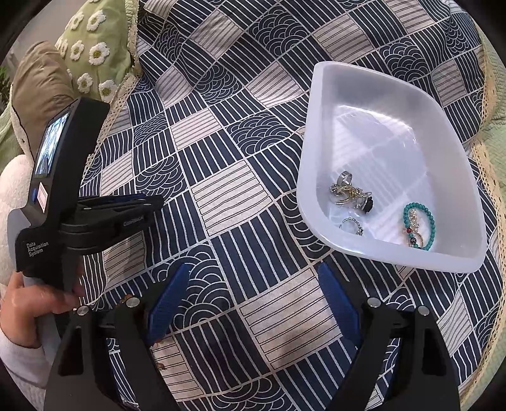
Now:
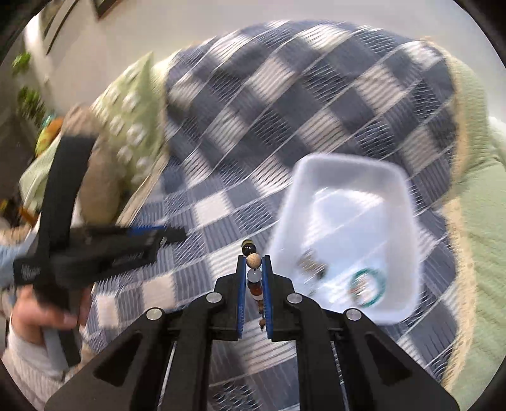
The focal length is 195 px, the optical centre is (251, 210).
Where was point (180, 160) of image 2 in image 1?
[153, 78]
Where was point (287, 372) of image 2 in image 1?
[333, 360]
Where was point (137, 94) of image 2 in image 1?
[103, 11]
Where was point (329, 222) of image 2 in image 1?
[361, 140]
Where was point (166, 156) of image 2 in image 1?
[135, 77]
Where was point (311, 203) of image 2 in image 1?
[335, 117]
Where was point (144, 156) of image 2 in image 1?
[107, 79]
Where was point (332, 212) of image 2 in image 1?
[360, 131]
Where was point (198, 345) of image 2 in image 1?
on the gripper
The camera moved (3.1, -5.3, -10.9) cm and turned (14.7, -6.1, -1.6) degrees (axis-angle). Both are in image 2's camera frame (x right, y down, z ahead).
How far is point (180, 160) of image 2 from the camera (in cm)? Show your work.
In image 1: (153, 78)
Lens distortion: too large to triangulate
Estimated depth ≈ 48.3 cm
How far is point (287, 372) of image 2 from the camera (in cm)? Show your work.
In image 1: (333, 360)
Lens distortion: too large to triangulate
Estimated depth ≈ 18.6 cm
